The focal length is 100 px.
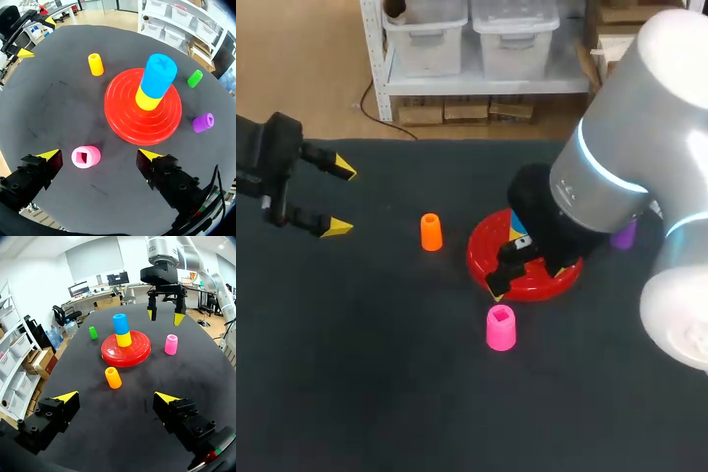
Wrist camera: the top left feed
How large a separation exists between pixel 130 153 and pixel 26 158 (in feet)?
0.561

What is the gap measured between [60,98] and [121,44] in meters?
0.251

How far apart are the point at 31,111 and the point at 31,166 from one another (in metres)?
0.250

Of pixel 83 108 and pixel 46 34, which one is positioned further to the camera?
pixel 46 34

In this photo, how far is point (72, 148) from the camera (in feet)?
0.635

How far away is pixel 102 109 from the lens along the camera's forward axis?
0.215 metres

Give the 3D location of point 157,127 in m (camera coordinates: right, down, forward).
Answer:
(0.071, 0.017, 0.180)

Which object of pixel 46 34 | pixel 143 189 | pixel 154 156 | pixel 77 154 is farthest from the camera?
pixel 46 34

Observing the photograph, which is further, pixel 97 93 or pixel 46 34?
pixel 46 34

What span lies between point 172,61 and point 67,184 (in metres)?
0.286

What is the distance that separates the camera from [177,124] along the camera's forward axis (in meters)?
0.182

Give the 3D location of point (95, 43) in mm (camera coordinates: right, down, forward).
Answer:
(-66, -251, 279)

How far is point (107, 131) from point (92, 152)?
0.204ft

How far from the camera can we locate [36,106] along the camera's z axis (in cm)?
22.0

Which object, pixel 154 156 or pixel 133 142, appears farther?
pixel 133 142

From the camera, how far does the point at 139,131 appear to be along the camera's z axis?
17.9 centimetres

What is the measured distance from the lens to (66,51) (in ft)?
0.902

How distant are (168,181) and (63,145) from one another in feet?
0.678

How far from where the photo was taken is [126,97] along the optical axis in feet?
0.645

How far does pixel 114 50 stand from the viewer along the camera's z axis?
26.5cm

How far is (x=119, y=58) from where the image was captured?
25.5 cm

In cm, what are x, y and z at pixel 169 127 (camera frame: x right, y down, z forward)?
(9.9, 1.9, 17.9)

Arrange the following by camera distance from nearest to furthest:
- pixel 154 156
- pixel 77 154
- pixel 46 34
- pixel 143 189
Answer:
pixel 154 156 < pixel 77 154 < pixel 143 189 < pixel 46 34
